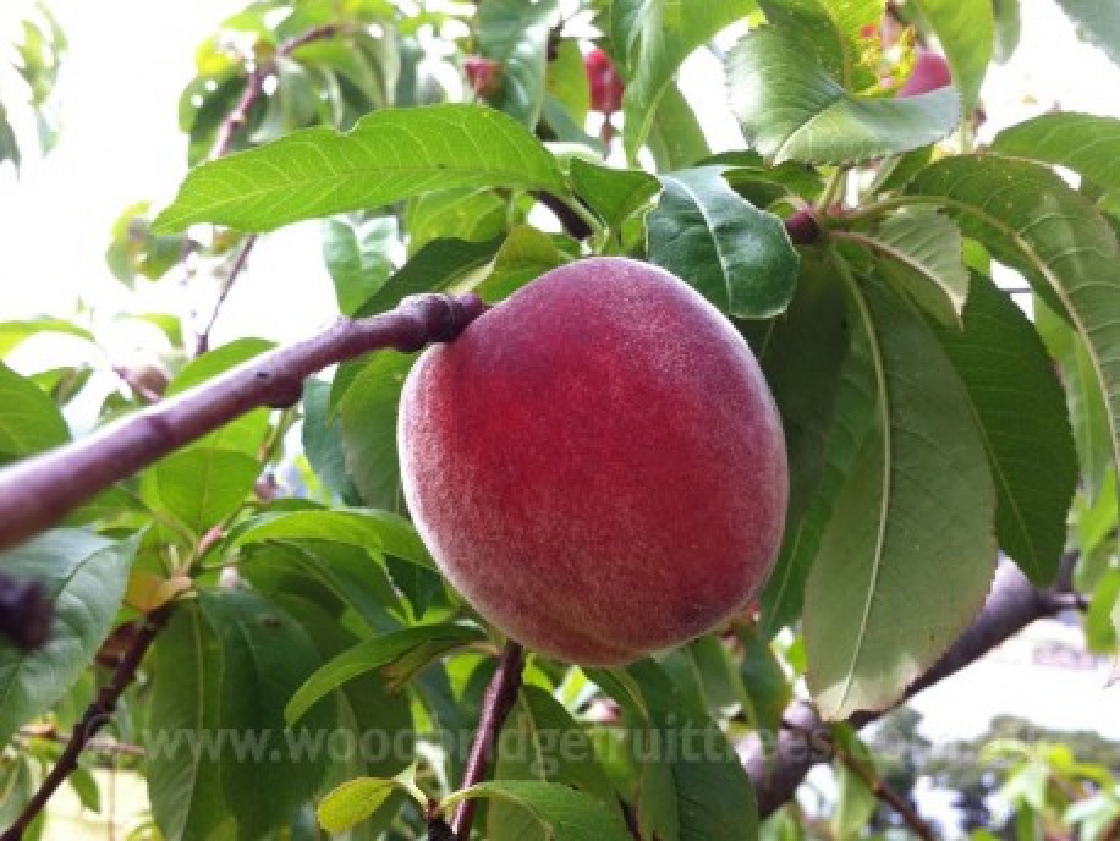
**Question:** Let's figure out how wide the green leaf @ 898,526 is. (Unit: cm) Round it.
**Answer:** Something like 3 cm.

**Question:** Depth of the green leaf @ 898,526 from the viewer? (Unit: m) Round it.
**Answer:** Roughly 0.40 m from the viewpoint.

